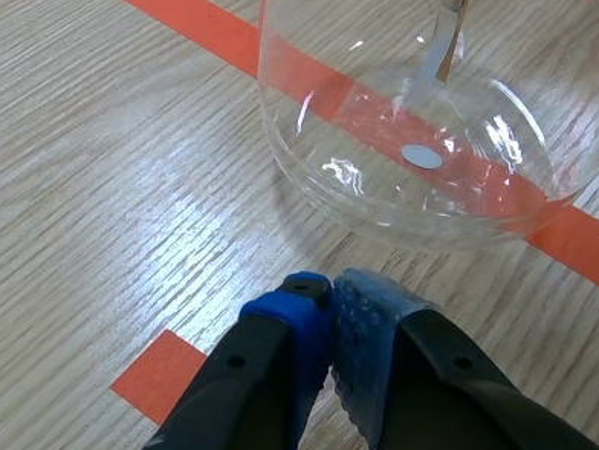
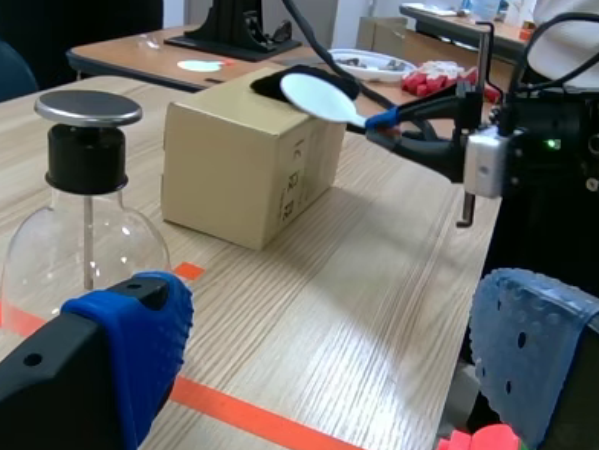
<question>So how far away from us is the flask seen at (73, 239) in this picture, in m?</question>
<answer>Somewhere near 0.30 m.</answer>
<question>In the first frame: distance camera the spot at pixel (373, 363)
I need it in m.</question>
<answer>Looks like 0.11 m.</answer>
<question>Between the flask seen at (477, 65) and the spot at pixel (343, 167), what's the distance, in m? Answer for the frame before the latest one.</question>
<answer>approx 0.07 m</answer>
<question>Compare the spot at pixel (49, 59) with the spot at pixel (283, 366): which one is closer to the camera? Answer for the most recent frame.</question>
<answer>Looks like the spot at pixel (283, 366).</answer>
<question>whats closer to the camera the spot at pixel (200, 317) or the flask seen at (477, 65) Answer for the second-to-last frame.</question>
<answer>The closer one is the spot at pixel (200, 317).</answer>
